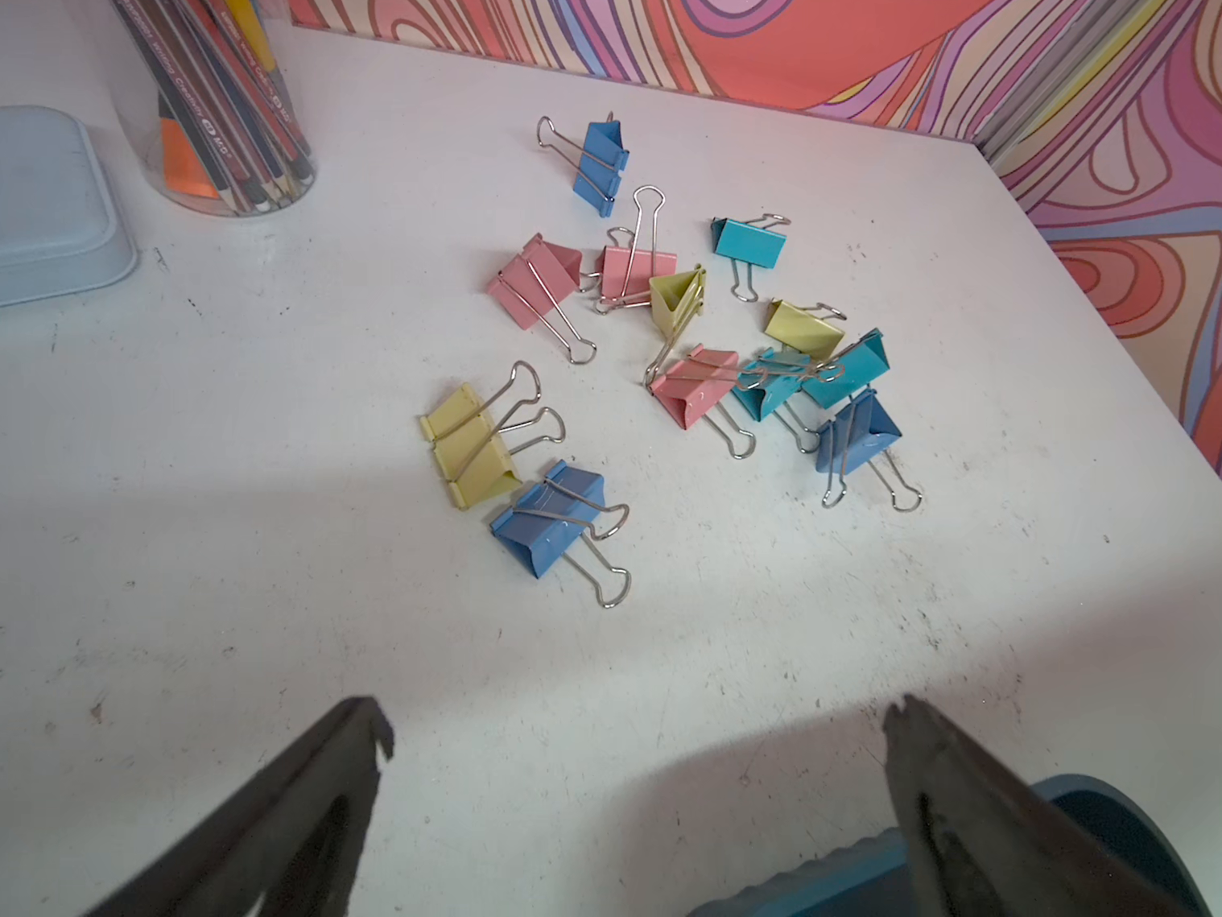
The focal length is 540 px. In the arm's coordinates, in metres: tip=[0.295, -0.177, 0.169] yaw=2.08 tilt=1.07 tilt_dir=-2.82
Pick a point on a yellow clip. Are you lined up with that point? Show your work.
Yellow clip: pixel (468, 444)
Going straight down, the gripper lands at: (505, 770)
Error right in the picture ≈ -0.035 m
Error up in the picture ≈ 0.128 m
Picture right, in the arm's axes = (cos(yaw), sin(yaw)) = (cos(2.08), sin(2.08)) = (-0.487, 0.873)
Picture up, in the arm's axes = (-sin(yaw), cos(yaw)) = (-0.873, -0.487)
Move = error right × picture right + error up × picture up = -0.035 × (-0.487, 0.873) + 0.128 × (-0.873, -0.487) = (-0.095, -0.093) m
Goal = tip + move = (0.295, -0.177) + (-0.095, -0.093) = (0.200, -0.270) m
Distance to move = √((-0.095)² + (-0.093)²) = 0.133 m
Lined up (within 0.02 m)? 0.133 ≥ 0.02, so no
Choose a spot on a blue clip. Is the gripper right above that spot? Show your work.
Blue clip: pixel (552, 516)
Going straight down, the gripper lands at: (505, 770)
Error right in the picture ≈ 0.007 m
Error up in the picture ≈ 0.095 m
Picture right, in the arm's axes = (cos(yaw), sin(yaw)) = (cos(2.08), sin(2.08)) = (-0.487, 0.873)
Picture up, in the arm's axes = (-sin(yaw), cos(yaw)) = (-0.873, -0.487)
Move = error right × picture right + error up × picture up = 0.007 × (-0.487, 0.873) + 0.095 × (-0.873, -0.487) = (-0.086, -0.040) m
Goal = tip + move = (0.295, -0.177) + (-0.086, -0.040) = (0.209, -0.217) m
Distance to move = √((-0.086)² + (-0.040)²) = 0.095 m
Lined up (within 0.02 m)? 0.095 ≥ 0.02, so no
